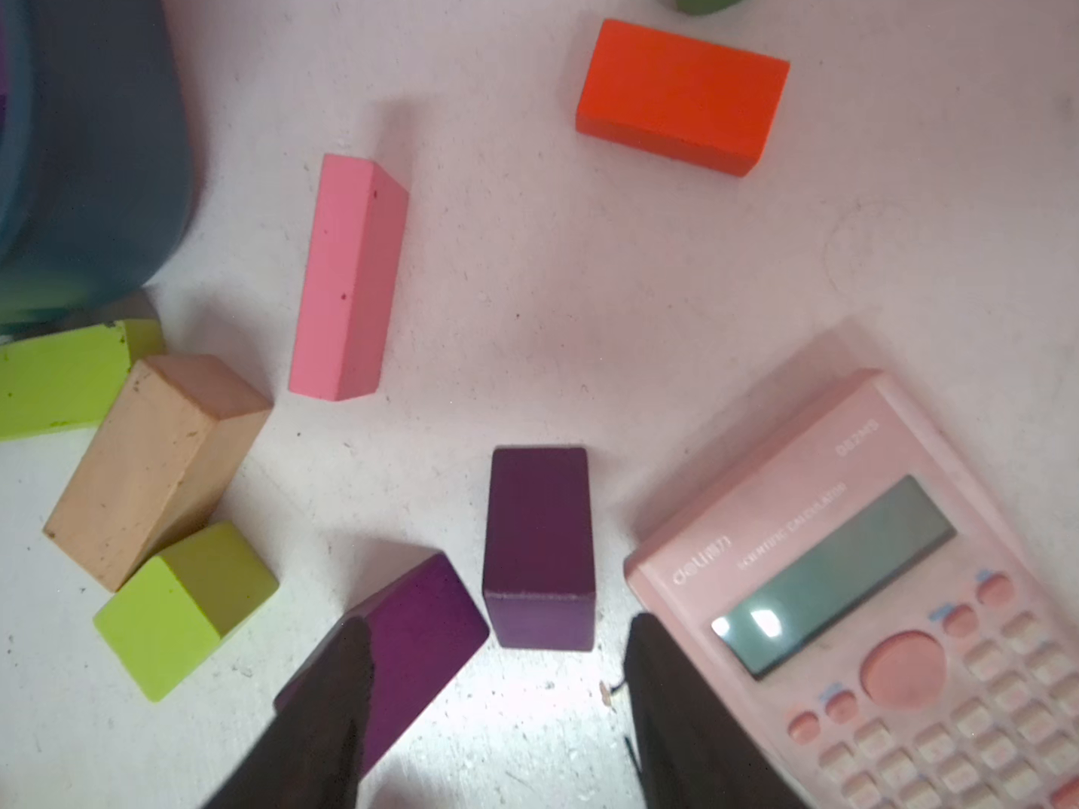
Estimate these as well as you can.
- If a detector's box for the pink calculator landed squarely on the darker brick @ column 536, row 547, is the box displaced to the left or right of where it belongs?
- Left
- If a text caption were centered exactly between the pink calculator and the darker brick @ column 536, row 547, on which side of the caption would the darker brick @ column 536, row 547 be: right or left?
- Left
